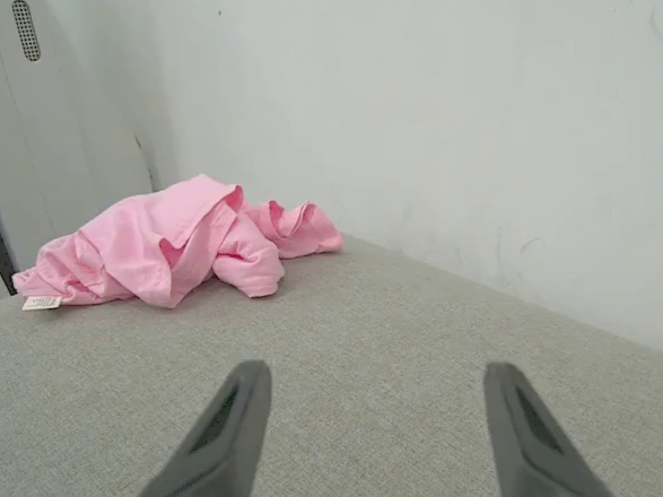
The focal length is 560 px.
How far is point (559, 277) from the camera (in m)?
0.628
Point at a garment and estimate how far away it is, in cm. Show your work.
Location: (185, 233)
Edges: (37, 260), (332, 223)
Size in the image = sqrt((332 - 37)^2 + (260 - 223)^2) = 297 px
Physical size: about 26.2 cm
Depth = focal length * physical size / size in the image = 560 * 26.2 / 297 = 49.4 cm
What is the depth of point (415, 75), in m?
0.658
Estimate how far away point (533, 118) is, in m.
0.580
